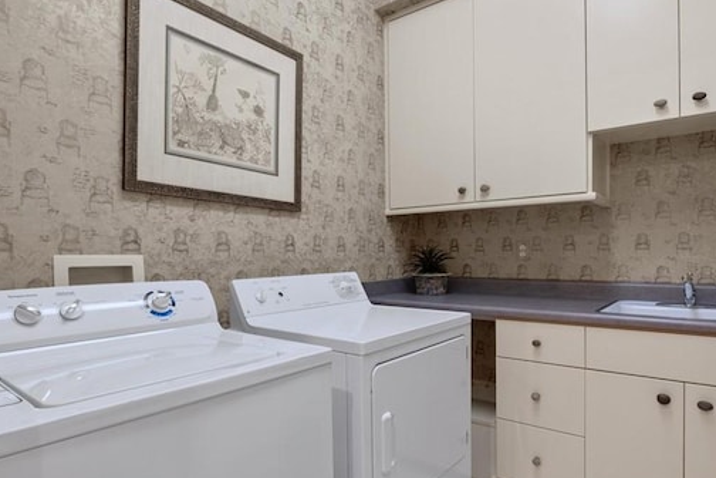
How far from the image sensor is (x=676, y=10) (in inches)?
68.0

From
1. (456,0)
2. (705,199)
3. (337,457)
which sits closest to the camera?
(337,457)

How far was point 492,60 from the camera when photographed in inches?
86.8

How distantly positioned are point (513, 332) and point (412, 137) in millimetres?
1220

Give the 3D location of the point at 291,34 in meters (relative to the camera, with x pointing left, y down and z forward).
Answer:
(0.30, -0.93, 2.08)

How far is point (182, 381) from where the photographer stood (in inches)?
34.5

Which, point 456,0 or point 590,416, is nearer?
point 590,416

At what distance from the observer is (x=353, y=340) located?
1.25 metres

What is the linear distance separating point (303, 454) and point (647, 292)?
184 centimetres

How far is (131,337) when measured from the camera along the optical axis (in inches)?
50.0

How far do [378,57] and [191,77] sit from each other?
4.13ft

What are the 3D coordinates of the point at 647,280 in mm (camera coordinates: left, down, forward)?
(-1402, 204, 2082)

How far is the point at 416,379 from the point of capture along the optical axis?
1.41 meters

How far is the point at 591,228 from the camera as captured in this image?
88.7 inches

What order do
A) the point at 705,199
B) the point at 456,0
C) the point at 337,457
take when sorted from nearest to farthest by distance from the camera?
the point at 337,457, the point at 705,199, the point at 456,0

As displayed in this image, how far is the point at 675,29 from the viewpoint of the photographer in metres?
1.73

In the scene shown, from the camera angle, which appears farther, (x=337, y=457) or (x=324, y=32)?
(x=324, y=32)

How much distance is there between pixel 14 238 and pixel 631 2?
7.79 feet

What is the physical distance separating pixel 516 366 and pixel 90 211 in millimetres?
1682

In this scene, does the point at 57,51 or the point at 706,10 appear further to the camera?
the point at 706,10

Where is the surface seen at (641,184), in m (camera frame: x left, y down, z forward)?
(-1.38, -0.27, 2.11)

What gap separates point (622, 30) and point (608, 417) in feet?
5.17

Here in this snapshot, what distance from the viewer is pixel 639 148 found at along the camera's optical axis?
6.95ft
